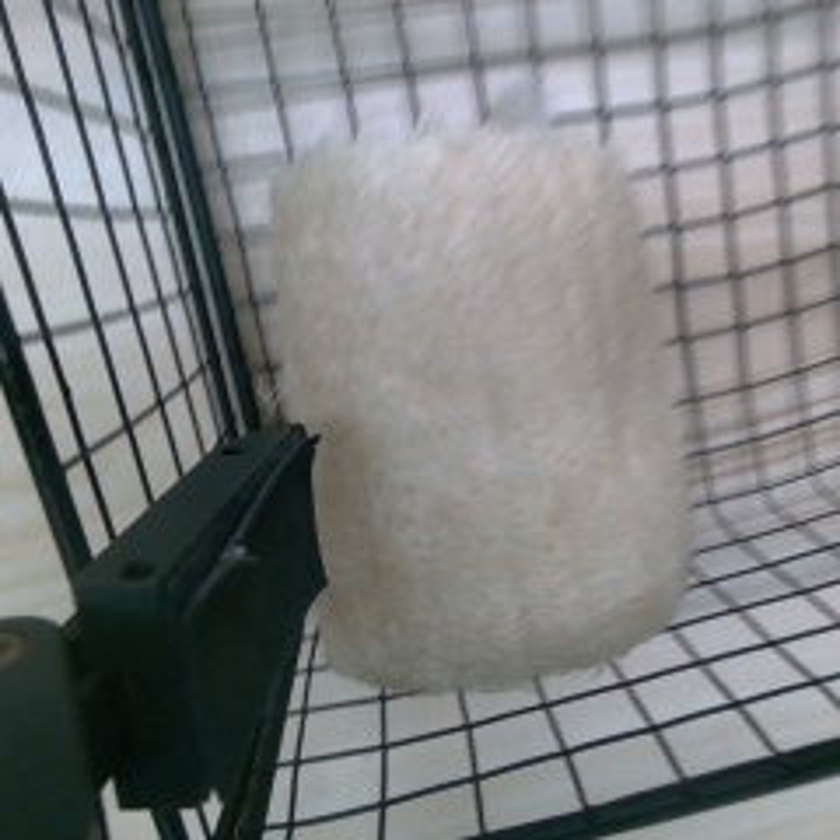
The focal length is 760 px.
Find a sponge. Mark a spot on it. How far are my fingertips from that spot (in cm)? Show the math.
Where the fingertips would meet: pixel (583, 470), depth: about 11.4 cm
Sponge: pixel (470, 337), depth: about 10.0 cm
Forward = object depth - fingertip depth = 10.0 - 11.4 = -1.4 cm
Right of the fingertips: about -1.6 cm
Down from the fingertips: about -1.8 cm
Straight-line distance = sqrt(forward^2 + right^2 + down^2) = sqrt((-1.4)^2 + (-1.6)^2 + (-1.8)^2) = 2.8 cm
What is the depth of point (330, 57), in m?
0.145
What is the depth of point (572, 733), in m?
0.190
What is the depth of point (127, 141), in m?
0.142
